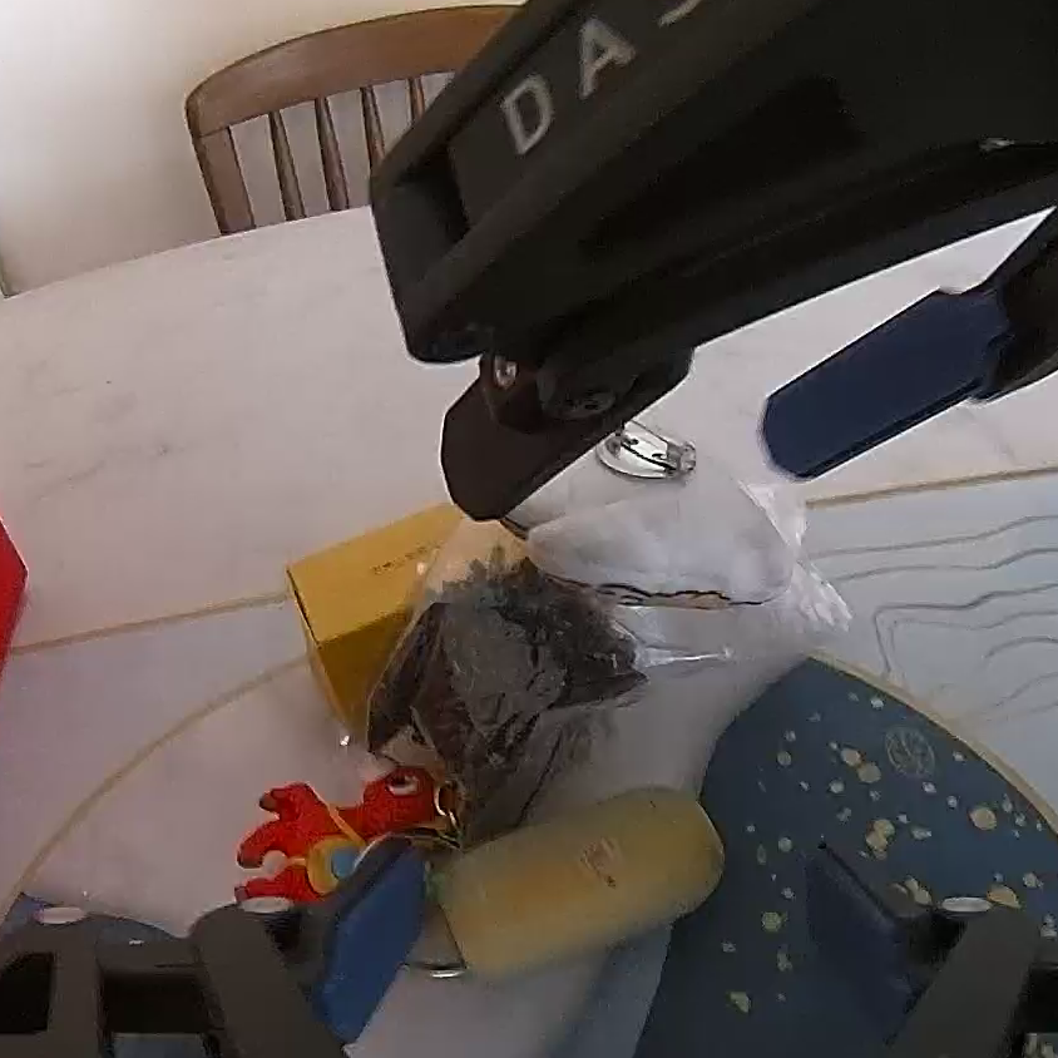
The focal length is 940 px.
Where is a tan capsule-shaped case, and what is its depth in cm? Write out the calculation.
Position in the image: (589, 878)
Edges: (449, 927), (717, 834)
Size in the image = sqrt((717 - 449)**2 + (927 - 834)**2) = 284 px
True size ~ 5.1 cm
Distance from the camera = focal length * true size / size in the image = 940 * 5.1 / 284 = 16.9 cm
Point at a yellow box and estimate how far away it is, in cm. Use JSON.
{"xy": [364, 614], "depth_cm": 18.9}
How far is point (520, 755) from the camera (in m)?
0.174
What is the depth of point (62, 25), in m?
0.790
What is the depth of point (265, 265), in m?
0.410
